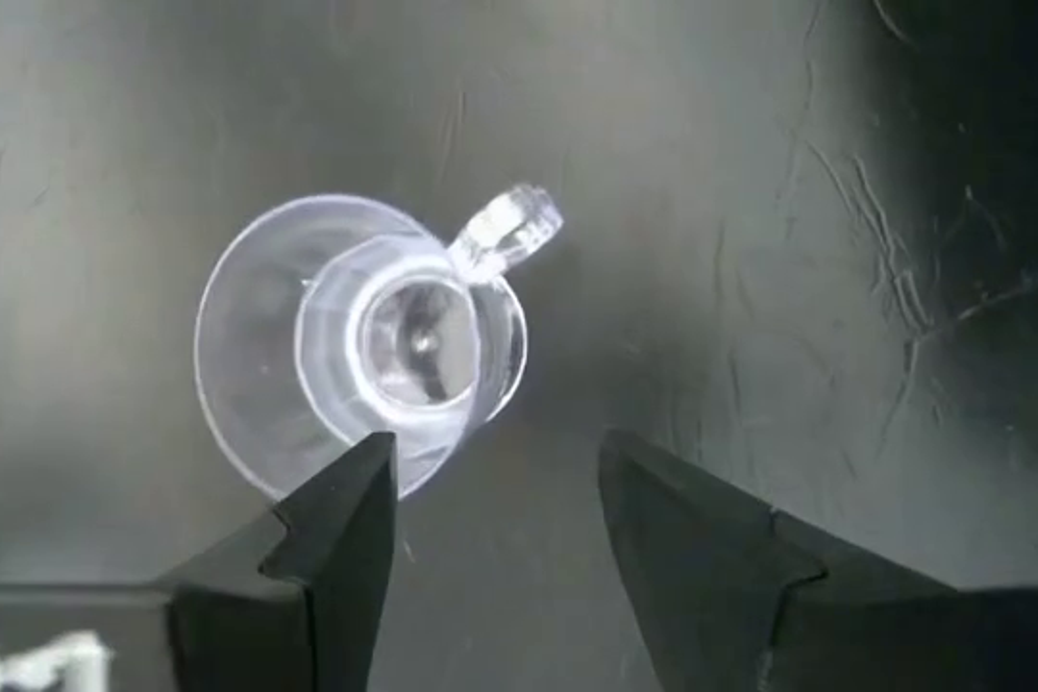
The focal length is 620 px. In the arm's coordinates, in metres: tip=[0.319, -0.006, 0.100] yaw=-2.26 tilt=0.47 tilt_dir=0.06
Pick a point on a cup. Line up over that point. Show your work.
Cup: pixel (364, 345)
Where the gripper would land: (572, 397)
Error right in the image ≈ -0.068 m
Error up in the image ≈ 0.018 m
Image right, in the arm's axes = (cos(yaw), sin(yaw)) = (cos(-2.26), sin(-2.26)) = (-0.636, -0.772)
Image up, in the arm's axes = (-sin(yaw), cos(yaw)) = (0.772, -0.636)
Move = error right * image right + error up * image up = -0.068 * (-0.636, -0.772) + 0.018 * (0.772, -0.636) = (0.057, 0.041) m
New position = tip + move = (0.319, -0.006) + (0.057, 0.041) = (0.376, 0.035) m
Length of the move = sqrt(0.057^2 + 0.041^2) = 0.070 m
Already lined up (within 0.02 m)? 0.070 >= 0.02, so no
